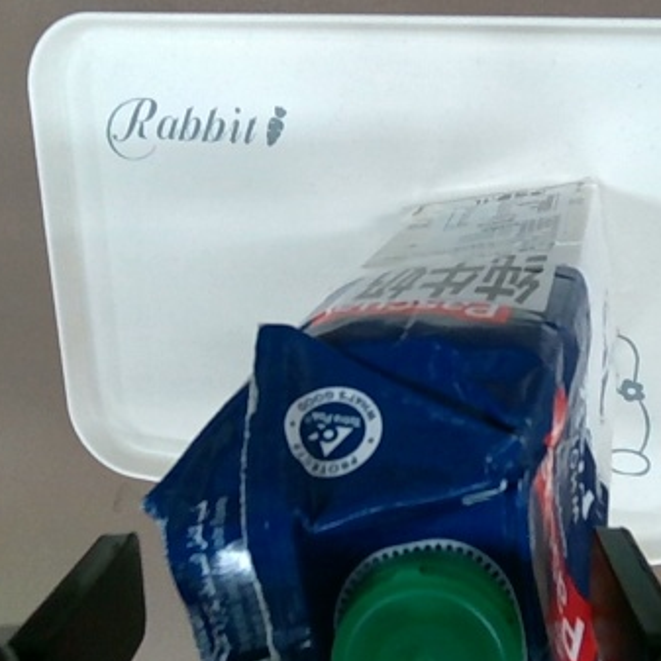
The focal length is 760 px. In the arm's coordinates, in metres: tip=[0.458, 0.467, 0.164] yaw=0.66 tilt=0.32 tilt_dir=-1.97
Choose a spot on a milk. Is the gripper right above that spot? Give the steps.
Milk: pixel (430, 383)
Going straight down, the gripper lands at: (366, 542)
Error right in the image ≈ 0.017 m
Error up in the image ≈ 0.043 m
Image right, in the arm's axes = (cos(yaw), sin(yaw)) = (cos(0.66), sin(0.66)) = (0.790, 0.613)
Image up, in the arm's axes = (-sin(yaw), cos(yaw)) = (-0.613, 0.790)
Move = error right × image right + error up × image up = 0.017 × (0.790, 0.613) + 0.043 × (-0.613, 0.790) = (-0.013, 0.044) m
Target = tip + move = (0.458, 0.467) + (-0.013, 0.044) = (0.445, 0.511) m
Distance to move = √((-0.013)² + 0.044²) = 0.046 m
Lined up (within 0.02 m)? 0.046 ≥ 0.02, so no
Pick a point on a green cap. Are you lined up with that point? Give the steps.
Green cap: pixel (426, 648)
Going straight down, the gripper lands at: (366, 542)
Error right in the image ≈ 0.024 m
Error up in the image ≈ 0.011 m, after correcting for the viewing angle (in raw pixels, the point is below the landing spot)
Image right, in the arm's axes = (cos(yaw), sin(yaw)) = (cos(0.66), sin(0.66)) = (0.790, 0.613)
Image up, in the arm's axes = (-sin(yaw), cos(yaw)) = (-0.613, 0.790)
Move = error right × image right + error up × image up = 0.024 × (0.790, 0.613) + 0.011 × (-0.613, 0.790) = (0.012, 0.023) m
Target = tip + move = (0.458, 0.467) + (0.012, 0.023) = (0.470, 0.490) m
Distance to move = √(0.012² + 0.023²) = 0.026 m
Lined up (within 0.02 m)? 0.026 ≥ 0.02, so no
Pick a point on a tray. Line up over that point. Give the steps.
Tray: pixel (179, 265)
Going straight down, the gripper lands at: (366, 542)
Error right in the image ≈ -0.145 m
Error up in the image ≈ 0.010 m
Image right, in the arm's axes = (cos(yaw), sin(yaw)) = (cos(0.66), sin(0.66)) = (0.790, 0.613)
Image up, in the arm's axes = (-sin(yaw), cos(yaw)) = (-0.613, 0.790)
Move = error right × image right + error up × image up = -0.145 × (0.790, 0.613) + 0.010 × (-0.613, 0.790) = (-0.121, -0.081) m
Target = tip + move = (0.458, 0.467) + (-0.121, -0.081) = (0.337, 0.386) m
Distance to move = √((-0.121)² + (-0.081)²) = 0.146 m
Lined up to begin with (within 0.02 m)? 0.146 ≥ 0.02, so no
